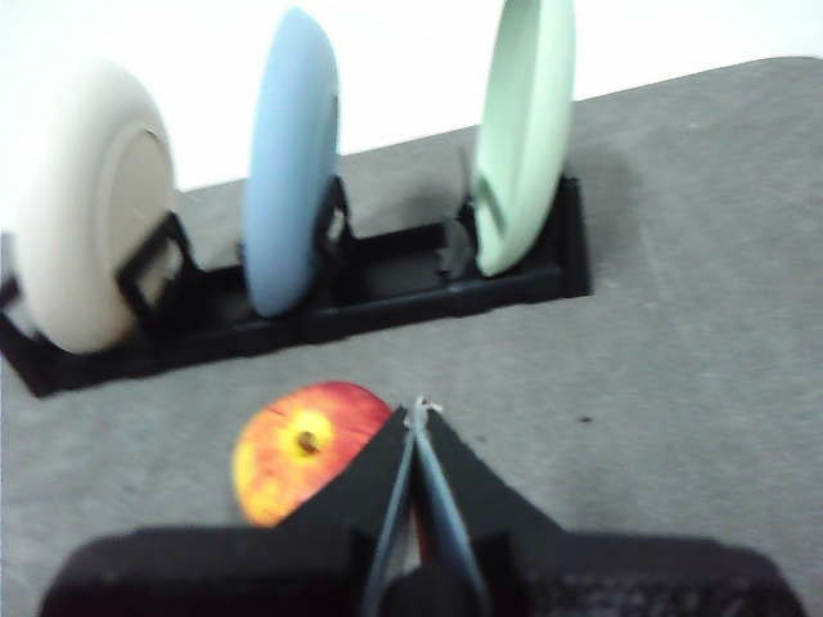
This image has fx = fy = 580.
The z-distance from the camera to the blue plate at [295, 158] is 31.0 centimeters.
